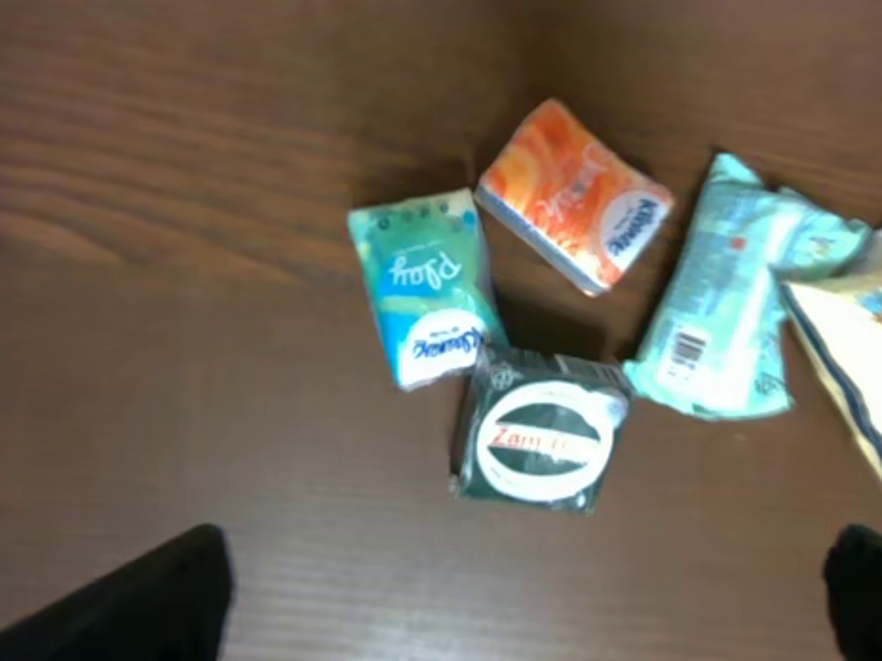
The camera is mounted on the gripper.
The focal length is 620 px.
For the teal packet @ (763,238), the stationary target, which direction must the snack bag @ (569,198) be moved horizontally in the image?
a: left b: right
-> b
Is the snack bag @ (569,198) narrow enough for a parallel gripper with a 20cm stroke?
a: Yes b: No
-> a
